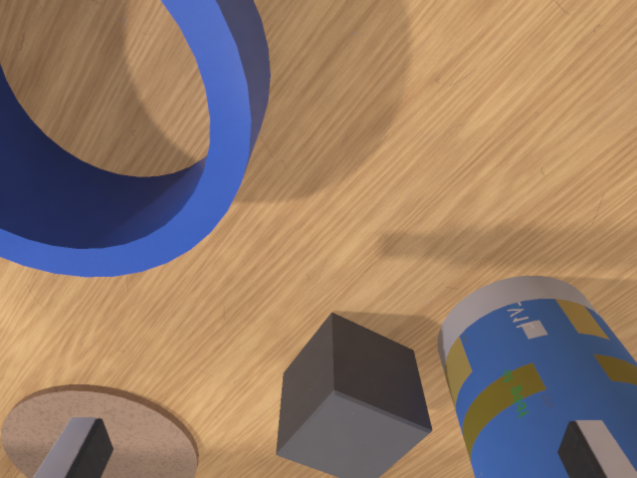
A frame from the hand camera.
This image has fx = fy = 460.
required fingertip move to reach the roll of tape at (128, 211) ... Left by 0.063 meters, up by 0.027 meters and forward by 0.058 meters.
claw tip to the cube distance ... 0.062 meters.
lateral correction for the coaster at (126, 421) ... Left.
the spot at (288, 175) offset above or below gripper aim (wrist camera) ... Up by 0.028 meters.
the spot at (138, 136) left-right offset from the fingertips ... Left by 0.067 meters.
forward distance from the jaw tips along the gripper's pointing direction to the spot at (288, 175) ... 0.086 meters.
